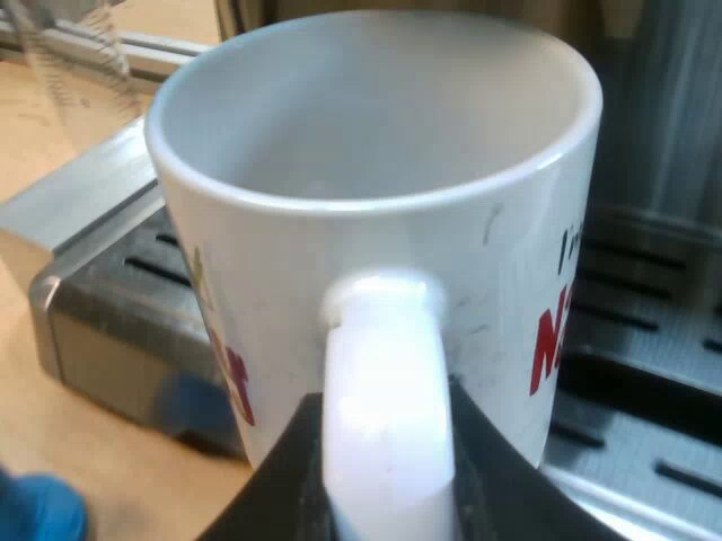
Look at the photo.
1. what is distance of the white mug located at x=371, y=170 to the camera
Roughly 7.0 inches
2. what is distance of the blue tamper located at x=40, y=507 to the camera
Roughly 8.6 inches
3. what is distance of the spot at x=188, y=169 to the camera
Roughly 4.6 inches
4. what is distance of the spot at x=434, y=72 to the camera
Roughly 6.3 inches
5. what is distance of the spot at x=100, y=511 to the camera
Roughly 9.4 inches
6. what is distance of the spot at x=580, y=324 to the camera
Roughly 8.2 inches
